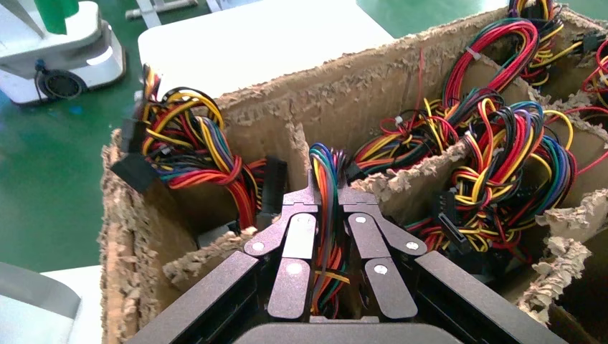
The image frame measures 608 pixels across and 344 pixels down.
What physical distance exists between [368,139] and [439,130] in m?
0.079

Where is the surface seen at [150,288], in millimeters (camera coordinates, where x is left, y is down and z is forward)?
(82, 59, 163)

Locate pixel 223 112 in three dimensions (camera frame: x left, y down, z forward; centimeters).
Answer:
(6.1, -4.7, 23.0)

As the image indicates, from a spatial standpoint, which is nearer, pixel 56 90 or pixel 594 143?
pixel 594 143

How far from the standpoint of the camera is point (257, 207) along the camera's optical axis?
0.833ft

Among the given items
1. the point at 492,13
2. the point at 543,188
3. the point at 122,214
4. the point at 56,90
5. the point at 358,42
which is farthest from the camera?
the point at 56,90

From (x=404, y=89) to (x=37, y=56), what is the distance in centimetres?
208.4

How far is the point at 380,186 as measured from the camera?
201 mm

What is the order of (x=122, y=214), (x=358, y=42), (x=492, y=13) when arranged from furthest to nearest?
(x=358, y=42) > (x=492, y=13) > (x=122, y=214)

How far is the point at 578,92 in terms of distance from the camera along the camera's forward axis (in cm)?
24.2

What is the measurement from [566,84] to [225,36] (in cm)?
75.7

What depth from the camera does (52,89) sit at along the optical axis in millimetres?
1763

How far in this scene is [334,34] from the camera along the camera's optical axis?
0.772 metres

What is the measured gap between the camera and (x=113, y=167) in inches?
7.00

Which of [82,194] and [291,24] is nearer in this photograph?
[291,24]

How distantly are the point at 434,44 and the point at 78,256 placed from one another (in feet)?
4.980

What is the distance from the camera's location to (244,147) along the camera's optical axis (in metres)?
0.255

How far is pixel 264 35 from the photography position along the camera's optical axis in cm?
80.1

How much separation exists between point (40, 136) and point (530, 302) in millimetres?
2240

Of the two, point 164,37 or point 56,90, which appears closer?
point 164,37

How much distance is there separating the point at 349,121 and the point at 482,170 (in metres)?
0.120

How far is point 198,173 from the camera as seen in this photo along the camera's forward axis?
201mm

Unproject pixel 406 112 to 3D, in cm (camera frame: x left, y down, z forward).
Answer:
(-9.0, -5.6, 28.0)
